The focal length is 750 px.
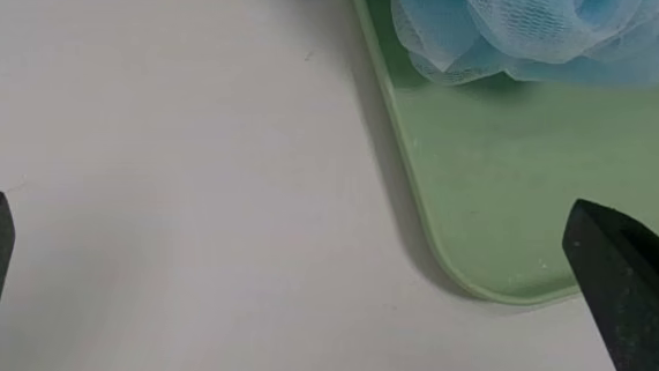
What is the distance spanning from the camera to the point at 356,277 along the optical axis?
0.948ft

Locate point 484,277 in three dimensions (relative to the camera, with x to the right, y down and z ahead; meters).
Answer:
(0.058, 0.036, 0.295)

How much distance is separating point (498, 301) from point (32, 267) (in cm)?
17.6

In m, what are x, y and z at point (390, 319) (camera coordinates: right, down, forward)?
(0.022, 0.051, 0.287)

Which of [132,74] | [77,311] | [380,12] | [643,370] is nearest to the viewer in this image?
[643,370]

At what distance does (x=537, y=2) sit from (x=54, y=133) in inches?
7.00

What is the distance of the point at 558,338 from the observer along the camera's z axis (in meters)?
0.297

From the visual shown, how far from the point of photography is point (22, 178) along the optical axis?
27.6 centimetres

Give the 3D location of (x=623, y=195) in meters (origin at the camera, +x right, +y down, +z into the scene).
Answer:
(0.115, 0.005, 0.313)

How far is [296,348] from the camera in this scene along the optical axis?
0.278 m

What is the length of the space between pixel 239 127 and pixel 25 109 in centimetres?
8.5

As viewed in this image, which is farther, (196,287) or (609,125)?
(609,125)

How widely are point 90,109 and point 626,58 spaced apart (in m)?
0.192

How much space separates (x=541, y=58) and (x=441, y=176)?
0.214ft

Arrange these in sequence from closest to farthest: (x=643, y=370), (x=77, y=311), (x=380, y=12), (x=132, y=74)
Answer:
(x=643, y=370), (x=77, y=311), (x=132, y=74), (x=380, y=12)

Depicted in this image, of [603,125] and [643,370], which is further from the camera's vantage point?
[603,125]

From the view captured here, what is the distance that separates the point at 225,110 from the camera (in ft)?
0.973

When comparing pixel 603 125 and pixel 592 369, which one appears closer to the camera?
pixel 592 369

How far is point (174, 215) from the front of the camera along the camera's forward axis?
28.3 centimetres

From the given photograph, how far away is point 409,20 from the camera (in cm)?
28.1

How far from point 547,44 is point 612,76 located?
0.036 meters

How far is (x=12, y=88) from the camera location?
0.932ft

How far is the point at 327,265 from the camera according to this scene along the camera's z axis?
0.288m
